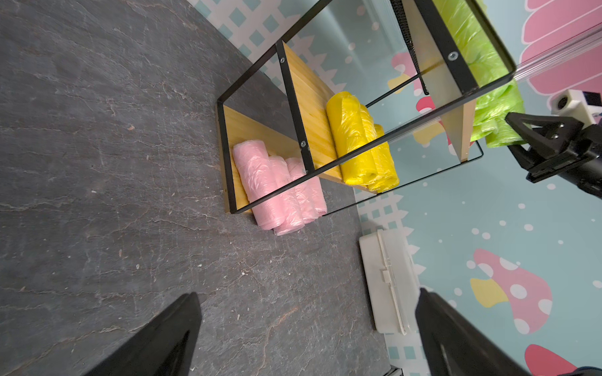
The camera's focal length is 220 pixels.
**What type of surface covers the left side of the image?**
A dark grey, stone-like surface

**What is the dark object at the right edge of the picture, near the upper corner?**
It is a black robotic gripper.

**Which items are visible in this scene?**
A shelf rack, pink, yellow and green plastic-wrapped bundles, a white container, a robotic gripper and a patterned wall

**Let me check the distance from the white box near column 386, row 282 to the spot at column 335, row 132.**
18.0 inches

